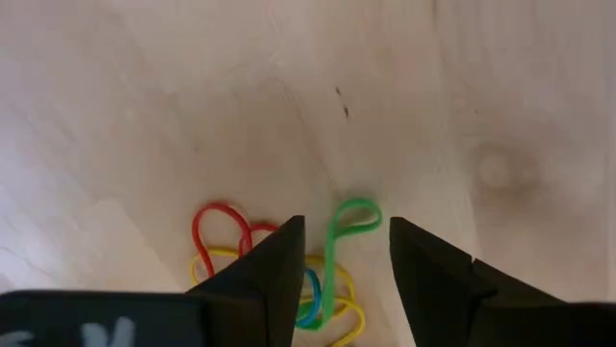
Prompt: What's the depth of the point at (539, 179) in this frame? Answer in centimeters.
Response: Around 11.2 cm

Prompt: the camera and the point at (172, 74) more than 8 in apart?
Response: No

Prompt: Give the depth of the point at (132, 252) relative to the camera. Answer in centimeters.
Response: Around 14.8 cm

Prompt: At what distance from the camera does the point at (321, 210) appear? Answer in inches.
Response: Around 5.0 in

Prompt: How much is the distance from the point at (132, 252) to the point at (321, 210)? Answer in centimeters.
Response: Around 9.5 cm

